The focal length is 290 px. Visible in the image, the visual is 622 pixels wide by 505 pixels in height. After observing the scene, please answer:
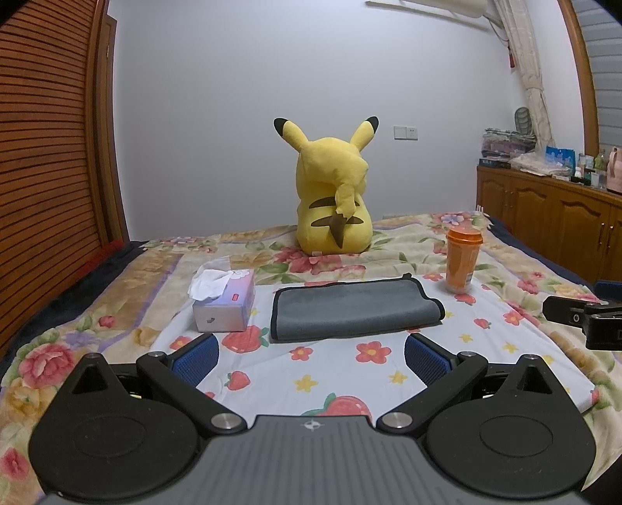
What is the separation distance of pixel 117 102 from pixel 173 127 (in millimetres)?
544

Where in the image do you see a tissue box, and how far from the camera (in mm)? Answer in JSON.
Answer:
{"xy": [226, 303], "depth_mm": 480}

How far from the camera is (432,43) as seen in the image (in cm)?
148.7

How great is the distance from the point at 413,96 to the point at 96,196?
192.7cm

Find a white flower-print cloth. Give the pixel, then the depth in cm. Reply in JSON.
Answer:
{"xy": [349, 373], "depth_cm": 39.1}

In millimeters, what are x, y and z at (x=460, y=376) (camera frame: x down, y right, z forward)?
(34, 46, 78)

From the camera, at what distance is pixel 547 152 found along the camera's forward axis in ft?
4.346

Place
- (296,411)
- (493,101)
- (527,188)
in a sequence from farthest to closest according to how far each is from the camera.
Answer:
1. (493,101)
2. (527,188)
3. (296,411)

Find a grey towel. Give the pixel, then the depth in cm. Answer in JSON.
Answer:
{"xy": [355, 309], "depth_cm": 52.3}

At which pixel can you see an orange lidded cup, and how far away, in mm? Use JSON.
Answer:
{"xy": [462, 256], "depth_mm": 554}

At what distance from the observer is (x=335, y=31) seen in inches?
56.70

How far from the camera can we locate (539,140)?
1380mm

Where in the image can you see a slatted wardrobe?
[46,155]

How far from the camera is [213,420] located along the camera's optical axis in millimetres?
59

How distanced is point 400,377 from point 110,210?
1.028 meters

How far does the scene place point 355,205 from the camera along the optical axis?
0.884 metres

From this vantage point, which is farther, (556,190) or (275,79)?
(275,79)

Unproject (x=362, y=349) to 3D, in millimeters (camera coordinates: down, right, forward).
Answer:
(127, 76, 439)

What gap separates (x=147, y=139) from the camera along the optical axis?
1.583m

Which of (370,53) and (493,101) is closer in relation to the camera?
(370,53)

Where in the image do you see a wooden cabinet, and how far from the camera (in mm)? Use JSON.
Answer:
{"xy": [552, 218], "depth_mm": 1188}

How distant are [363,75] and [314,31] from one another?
18.03 inches

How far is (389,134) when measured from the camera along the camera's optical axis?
1.750 metres
